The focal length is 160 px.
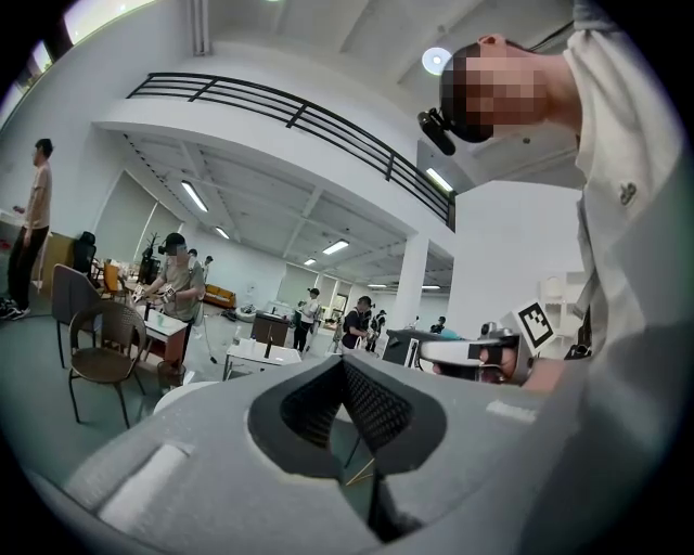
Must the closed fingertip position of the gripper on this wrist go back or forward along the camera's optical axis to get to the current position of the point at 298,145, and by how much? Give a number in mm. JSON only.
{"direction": "forward", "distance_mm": 1393}

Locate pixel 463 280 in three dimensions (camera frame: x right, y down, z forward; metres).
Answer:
(1.942, 0.082, 2.267)

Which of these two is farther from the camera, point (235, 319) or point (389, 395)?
point (235, 319)

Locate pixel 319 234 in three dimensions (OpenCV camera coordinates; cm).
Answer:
(-54.0, -96.3, 380.2)

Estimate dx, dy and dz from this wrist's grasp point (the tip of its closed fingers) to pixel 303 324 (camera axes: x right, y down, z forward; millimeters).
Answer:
(-889, 1070, 3451)

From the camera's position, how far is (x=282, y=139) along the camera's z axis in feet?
4.688

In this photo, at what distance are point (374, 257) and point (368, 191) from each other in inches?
91.73

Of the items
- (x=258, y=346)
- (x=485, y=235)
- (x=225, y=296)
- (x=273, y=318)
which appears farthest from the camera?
(x=225, y=296)

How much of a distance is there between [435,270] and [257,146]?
4.480 m

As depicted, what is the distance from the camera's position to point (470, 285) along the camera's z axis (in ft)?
7.047

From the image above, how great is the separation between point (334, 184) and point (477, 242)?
239.1 cm

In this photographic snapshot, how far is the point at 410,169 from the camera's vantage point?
2.510m

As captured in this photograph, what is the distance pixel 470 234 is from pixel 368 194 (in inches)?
77.65

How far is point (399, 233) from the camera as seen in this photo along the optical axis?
9.499ft

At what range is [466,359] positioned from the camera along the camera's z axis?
15.4cm

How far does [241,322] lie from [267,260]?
227.8cm

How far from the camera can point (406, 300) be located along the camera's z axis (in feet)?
6.667

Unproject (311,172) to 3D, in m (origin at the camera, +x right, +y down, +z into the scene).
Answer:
(-0.321, -1.089, 1.561)

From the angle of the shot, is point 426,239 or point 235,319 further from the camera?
point 235,319

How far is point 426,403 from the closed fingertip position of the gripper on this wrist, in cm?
6.4

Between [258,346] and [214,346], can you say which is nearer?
[258,346]

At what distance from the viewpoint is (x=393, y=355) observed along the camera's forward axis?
135.2cm

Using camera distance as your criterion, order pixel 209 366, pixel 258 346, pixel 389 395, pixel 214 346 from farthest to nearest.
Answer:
pixel 214 346 > pixel 209 366 > pixel 258 346 > pixel 389 395

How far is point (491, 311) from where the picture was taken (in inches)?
68.21

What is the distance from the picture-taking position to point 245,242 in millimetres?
5219

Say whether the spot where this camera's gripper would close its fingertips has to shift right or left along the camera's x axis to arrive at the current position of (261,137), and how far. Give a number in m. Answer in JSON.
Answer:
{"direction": "left", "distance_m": 0.865}

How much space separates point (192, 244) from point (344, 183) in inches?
232.19
